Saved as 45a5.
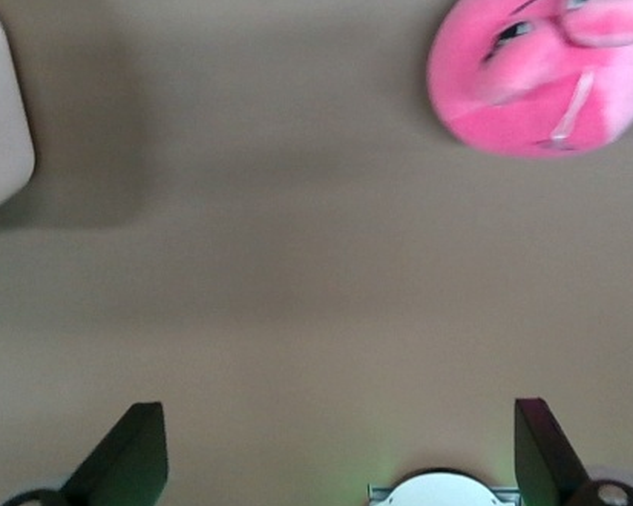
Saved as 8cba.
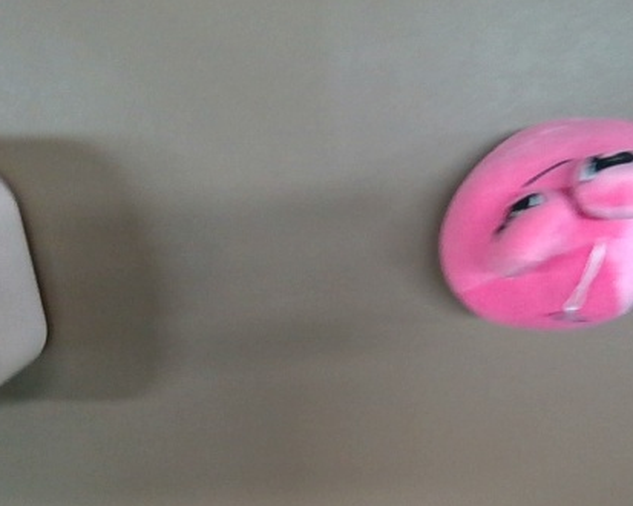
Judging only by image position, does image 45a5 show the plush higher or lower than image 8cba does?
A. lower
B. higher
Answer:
B.
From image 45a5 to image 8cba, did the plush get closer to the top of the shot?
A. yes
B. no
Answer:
B.
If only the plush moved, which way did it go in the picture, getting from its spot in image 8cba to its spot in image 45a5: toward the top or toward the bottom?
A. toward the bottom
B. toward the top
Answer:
B.
